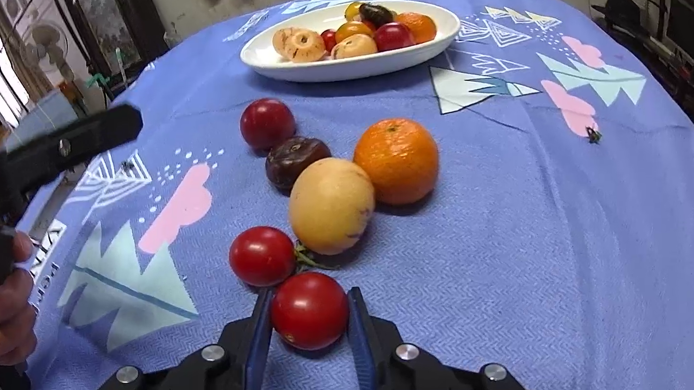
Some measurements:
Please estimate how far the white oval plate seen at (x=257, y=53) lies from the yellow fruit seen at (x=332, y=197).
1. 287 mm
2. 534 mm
1
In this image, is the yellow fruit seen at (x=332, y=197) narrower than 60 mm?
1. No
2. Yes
2
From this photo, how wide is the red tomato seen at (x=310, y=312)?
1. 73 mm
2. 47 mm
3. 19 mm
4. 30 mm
4
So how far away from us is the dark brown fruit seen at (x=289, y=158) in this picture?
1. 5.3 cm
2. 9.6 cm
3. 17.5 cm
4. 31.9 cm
3
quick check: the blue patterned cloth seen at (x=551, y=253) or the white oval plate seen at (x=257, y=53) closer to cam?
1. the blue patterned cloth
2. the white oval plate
1
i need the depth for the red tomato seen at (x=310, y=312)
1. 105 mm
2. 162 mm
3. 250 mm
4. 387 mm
1
